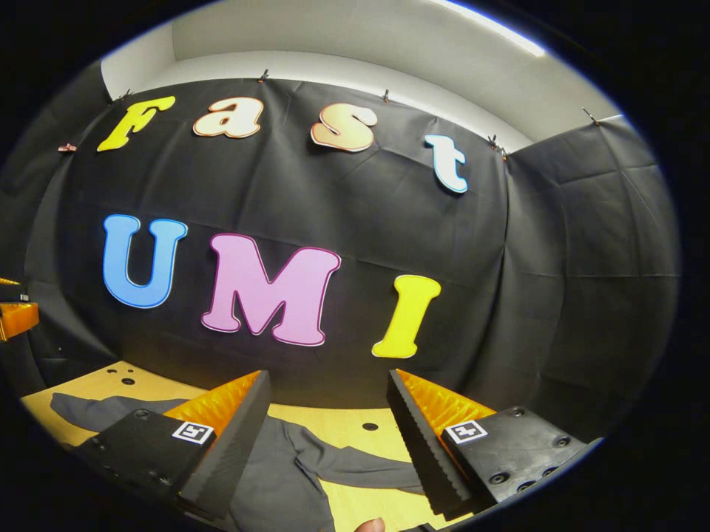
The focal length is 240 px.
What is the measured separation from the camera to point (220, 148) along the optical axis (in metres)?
0.575

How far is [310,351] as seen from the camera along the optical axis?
25.87 inches

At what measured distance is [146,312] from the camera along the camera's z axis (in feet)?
1.636

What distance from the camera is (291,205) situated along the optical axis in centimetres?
64.2

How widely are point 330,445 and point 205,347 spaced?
505 millimetres

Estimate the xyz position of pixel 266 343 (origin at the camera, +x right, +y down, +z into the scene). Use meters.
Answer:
(-0.251, 0.255, 0.619)

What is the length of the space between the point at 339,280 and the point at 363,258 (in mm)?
100

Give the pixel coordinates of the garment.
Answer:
(276,473)

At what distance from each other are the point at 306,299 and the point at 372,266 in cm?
22.1

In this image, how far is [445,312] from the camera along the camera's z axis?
78.1cm

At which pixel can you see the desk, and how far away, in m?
(361, 414), 0.716 m

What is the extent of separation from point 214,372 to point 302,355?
30.1 centimetres

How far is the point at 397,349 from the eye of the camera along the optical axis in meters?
0.732

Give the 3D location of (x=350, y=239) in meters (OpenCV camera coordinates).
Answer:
(-0.011, -0.087, 0.686)

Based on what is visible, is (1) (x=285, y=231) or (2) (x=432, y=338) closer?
(1) (x=285, y=231)

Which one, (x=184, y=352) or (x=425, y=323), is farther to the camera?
(x=425, y=323)

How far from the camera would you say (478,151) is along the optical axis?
0.909 meters

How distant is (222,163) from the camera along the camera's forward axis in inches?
22.94

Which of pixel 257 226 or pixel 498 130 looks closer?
pixel 257 226
